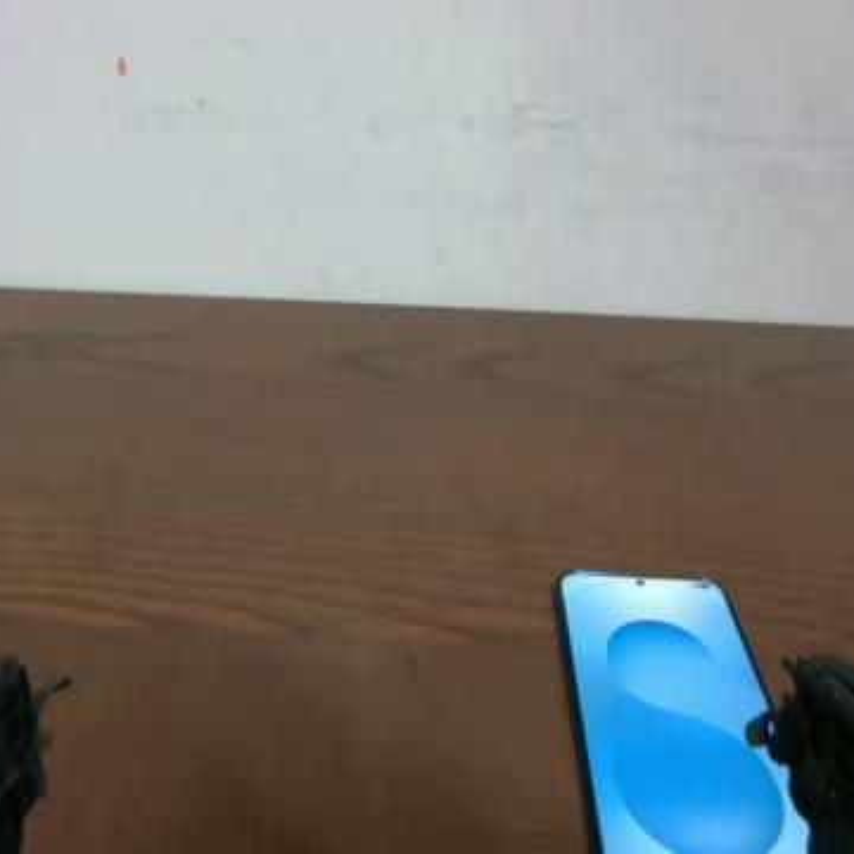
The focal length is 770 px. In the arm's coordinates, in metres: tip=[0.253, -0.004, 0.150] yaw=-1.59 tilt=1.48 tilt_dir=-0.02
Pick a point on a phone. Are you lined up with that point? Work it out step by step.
Phone: at (686, 791)
Going straight down, the gripper lands: below the image
Offset right in the image ≈ 0.105 m
Offset up in the image ≈ 0.093 m
Image right, in the arm's axes = (cos(yaw), sin(yaw)) = (cos(-1.59), sin(-1.59)) = (-0.019, -1.000)
Image up, in the arm's axes = (-sin(yaw), cos(yaw)) = (1.000, -0.019)
Move = offset right × image right + offset up × image up = 0.105 × (-0.019, -1.000) + 0.093 × (1.000, -0.019) = (0.091, -0.107) m
Goal = tip + move = (0.253, -0.004) + (0.091, -0.107) = (0.344, -0.111) m
Distance to move = √(0.091² + (-0.107)²) = 0.140 m
Lined up (within 0.02 m)? 0.140 ≥ 0.02, so no
